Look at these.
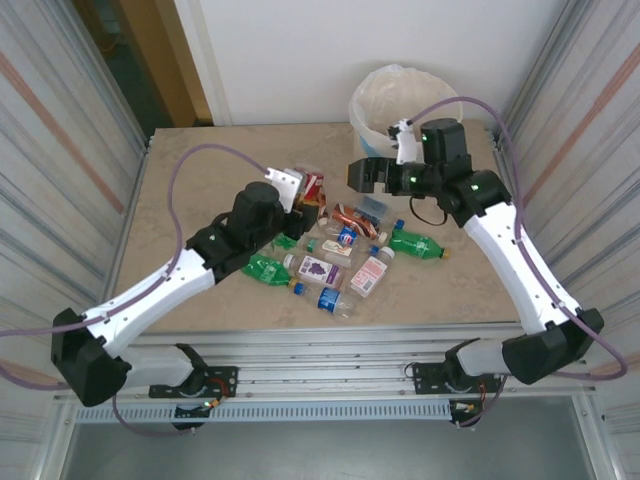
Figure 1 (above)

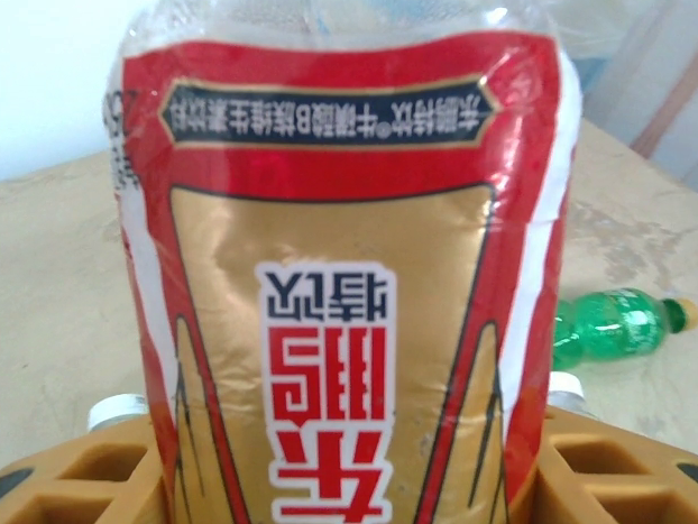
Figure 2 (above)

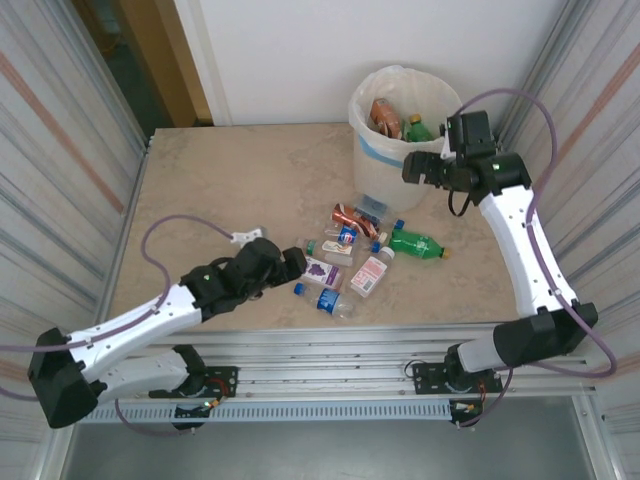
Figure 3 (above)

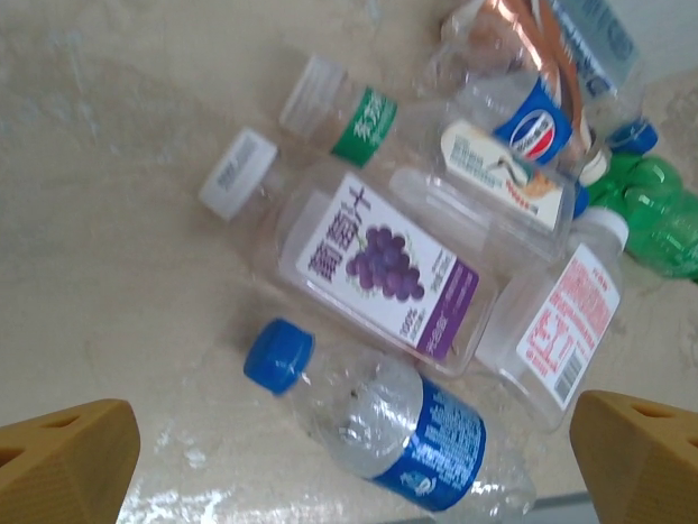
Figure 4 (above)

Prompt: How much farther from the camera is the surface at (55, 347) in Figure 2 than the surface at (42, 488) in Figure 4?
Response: 12.4 in

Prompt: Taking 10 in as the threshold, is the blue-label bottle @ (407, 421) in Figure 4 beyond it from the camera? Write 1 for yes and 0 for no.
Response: 0

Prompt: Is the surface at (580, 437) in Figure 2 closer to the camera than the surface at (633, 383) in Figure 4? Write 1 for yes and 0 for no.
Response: 1

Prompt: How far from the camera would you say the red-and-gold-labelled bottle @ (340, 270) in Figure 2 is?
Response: 2.1 in

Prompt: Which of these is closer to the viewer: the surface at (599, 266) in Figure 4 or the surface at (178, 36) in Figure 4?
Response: the surface at (178, 36) in Figure 4

